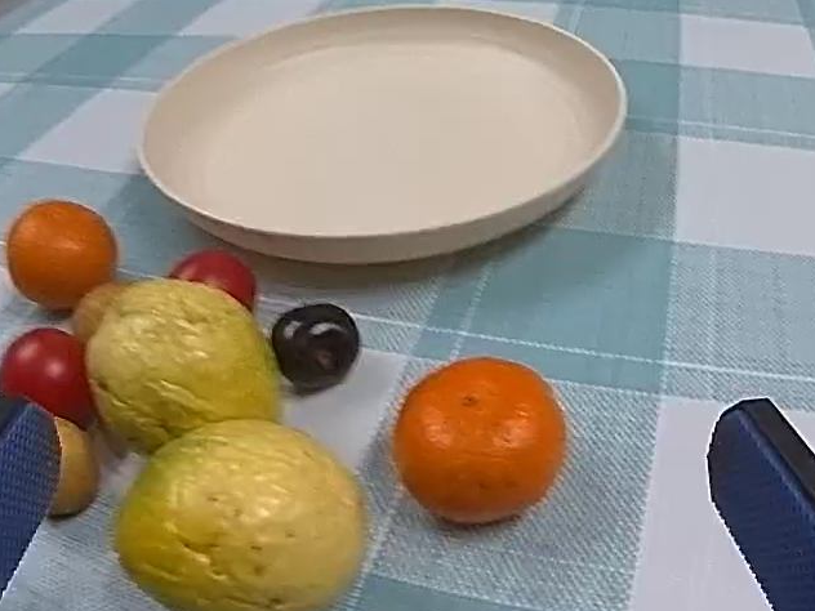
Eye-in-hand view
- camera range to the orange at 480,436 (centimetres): 16.6
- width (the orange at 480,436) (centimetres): 4.0
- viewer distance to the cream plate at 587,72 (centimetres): 33.0
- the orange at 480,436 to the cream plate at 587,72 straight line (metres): 0.205
